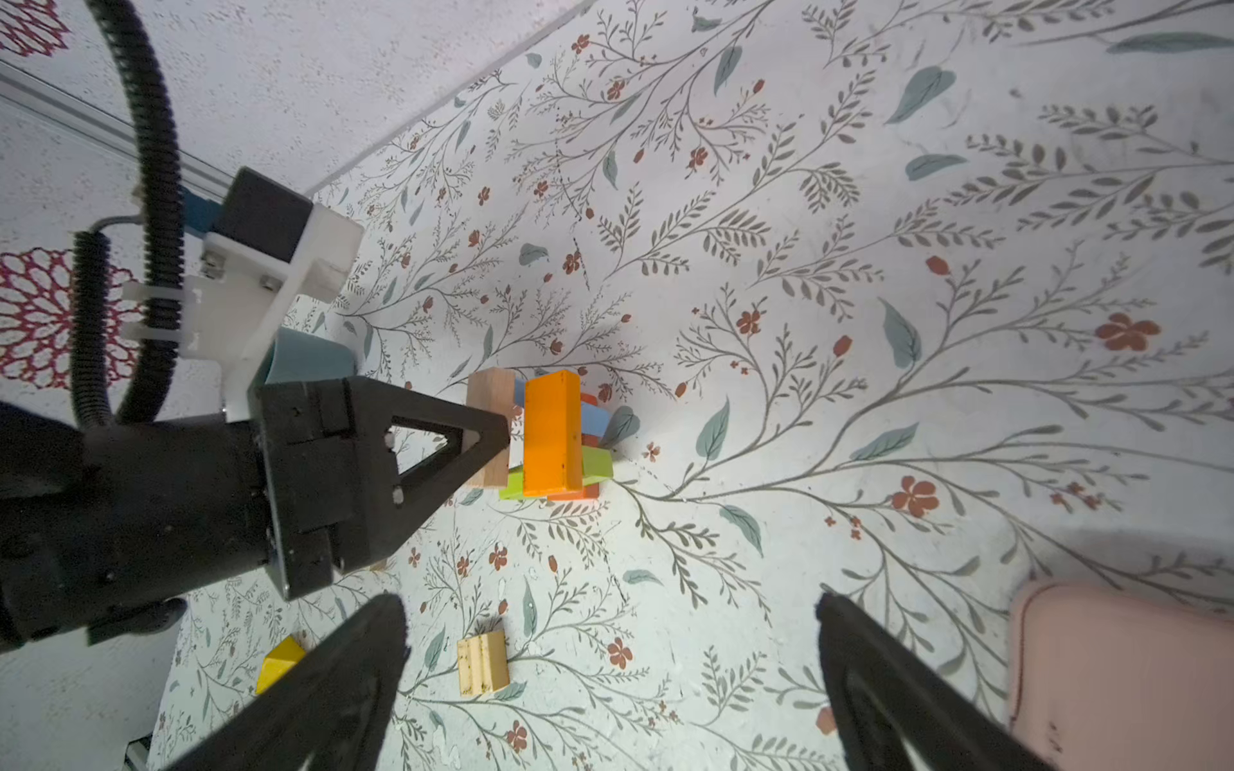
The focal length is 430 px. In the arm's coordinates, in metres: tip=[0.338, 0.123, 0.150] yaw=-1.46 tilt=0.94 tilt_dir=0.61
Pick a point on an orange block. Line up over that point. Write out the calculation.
Orange block: pixel (554, 392)
Spot straight below the gripper: (769, 569)
Offset right in the image ≈ -0.084 m
Offset up in the image ≈ 0.081 m
Image right, in the arm's axes = (cos(yaw), sin(yaw)) = (cos(-1.46), sin(-1.46)) = (0.111, -0.994)
Image up, in the arm's axes = (-sin(yaw), cos(yaw)) = (0.994, 0.111)
Move = offset right · image right + offset up · image up = -0.084 · (0.111, -0.994) + 0.081 · (0.994, 0.111) = (0.071, 0.092) m
Target = tip + move = (0.338, 0.123) + (0.071, 0.092) = (0.409, 0.215) m
Distance to move = √(0.071² + 0.092²) = 0.116 m
Already lined up (within 0.02 m)? 0.116 ≥ 0.02, so no
